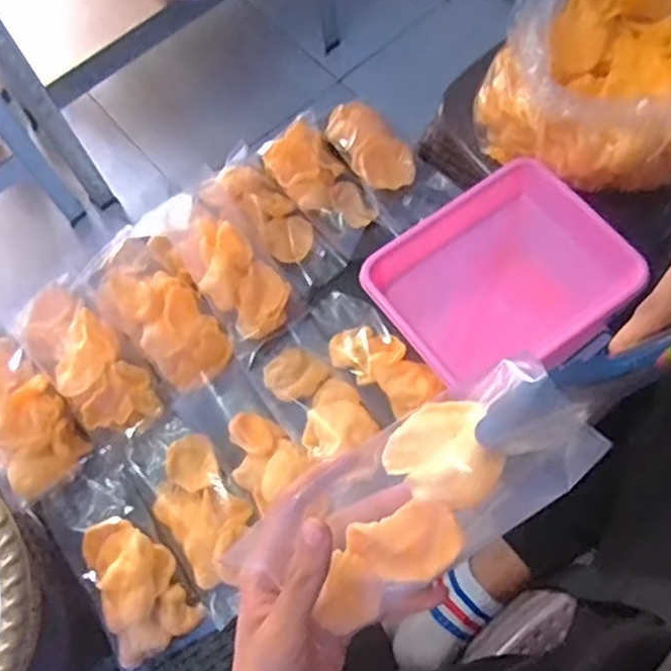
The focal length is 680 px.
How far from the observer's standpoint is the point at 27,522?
0.685 metres

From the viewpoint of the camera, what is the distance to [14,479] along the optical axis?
24.32 inches

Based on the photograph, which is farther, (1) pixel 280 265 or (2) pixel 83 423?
(1) pixel 280 265

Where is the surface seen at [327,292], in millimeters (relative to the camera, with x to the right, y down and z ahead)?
(-8, -45, 713)

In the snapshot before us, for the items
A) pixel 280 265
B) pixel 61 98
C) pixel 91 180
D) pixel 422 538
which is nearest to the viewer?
pixel 422 538

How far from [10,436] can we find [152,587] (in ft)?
0.646

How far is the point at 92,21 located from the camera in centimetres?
111.0

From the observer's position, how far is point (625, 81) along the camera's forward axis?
2.274 ft

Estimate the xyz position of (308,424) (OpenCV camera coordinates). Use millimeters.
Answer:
(-26, 86, 645)

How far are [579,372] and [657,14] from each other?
57.8cm

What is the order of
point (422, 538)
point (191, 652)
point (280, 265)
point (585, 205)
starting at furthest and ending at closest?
point (280, 265) → point (585, 205) → point (191, 652) → point (422, 538)

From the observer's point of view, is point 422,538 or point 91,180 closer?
point 422,538

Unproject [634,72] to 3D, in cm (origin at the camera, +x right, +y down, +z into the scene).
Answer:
(30.4, -26.8, 70.5)

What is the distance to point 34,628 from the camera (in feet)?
1.794

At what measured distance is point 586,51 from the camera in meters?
0.738

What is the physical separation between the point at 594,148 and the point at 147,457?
0.516 metres

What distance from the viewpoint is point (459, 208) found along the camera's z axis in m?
0.687

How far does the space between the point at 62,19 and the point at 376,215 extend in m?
0.738

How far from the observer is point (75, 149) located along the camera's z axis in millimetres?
1196

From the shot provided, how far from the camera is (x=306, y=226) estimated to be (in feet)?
2.380

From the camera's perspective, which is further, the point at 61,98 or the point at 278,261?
the point at 61,98

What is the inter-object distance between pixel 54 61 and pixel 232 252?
25.40 inches

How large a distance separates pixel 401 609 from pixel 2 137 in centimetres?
107.0
